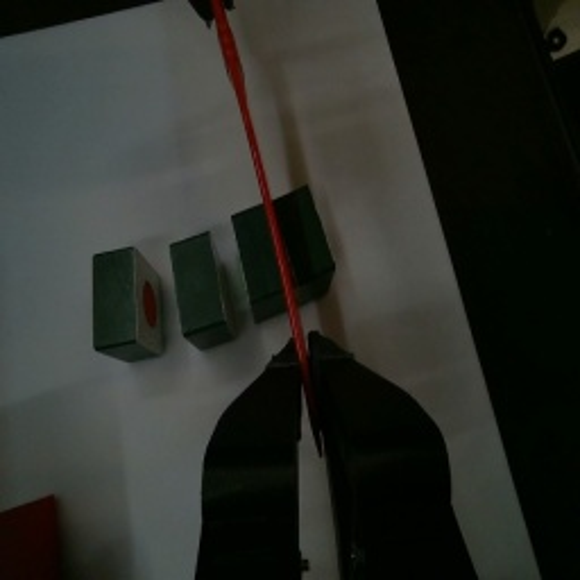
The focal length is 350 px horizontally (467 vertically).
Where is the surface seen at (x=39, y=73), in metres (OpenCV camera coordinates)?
(-0.154, -0.103, 0.213)

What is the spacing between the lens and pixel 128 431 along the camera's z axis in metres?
0.17

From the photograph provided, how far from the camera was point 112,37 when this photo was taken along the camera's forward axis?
218 millimetres

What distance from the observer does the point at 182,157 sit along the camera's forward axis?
0.20m

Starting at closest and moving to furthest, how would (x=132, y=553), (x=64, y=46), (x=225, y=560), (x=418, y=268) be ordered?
(x=225, y=560), (x=132, y=553), (x=418, y=268), (x=64, y=46)

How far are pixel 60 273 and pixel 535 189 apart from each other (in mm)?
270

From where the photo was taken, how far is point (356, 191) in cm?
19.8

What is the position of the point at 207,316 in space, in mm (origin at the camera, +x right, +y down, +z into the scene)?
(-36, 6, 151)

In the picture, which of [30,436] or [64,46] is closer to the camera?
[30,436]

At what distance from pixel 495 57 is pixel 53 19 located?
0.920ft

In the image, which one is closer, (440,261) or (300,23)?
(440,261)

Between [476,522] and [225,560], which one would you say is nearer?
[225,560]

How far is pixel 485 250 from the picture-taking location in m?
0.19

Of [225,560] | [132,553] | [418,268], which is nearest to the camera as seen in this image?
[225,560]

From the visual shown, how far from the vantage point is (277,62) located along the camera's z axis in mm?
215

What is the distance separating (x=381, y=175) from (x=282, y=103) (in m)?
0.07

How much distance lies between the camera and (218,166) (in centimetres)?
20.2

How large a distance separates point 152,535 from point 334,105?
19.9 centimetres

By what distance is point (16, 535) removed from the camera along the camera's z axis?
14.0 centimetres

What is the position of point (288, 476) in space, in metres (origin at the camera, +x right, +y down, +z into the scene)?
(0.000, 0.027, 0.070)

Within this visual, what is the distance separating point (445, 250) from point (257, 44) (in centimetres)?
14.8

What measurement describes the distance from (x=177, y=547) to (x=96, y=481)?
0.05 m

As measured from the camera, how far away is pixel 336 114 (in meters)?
0.21
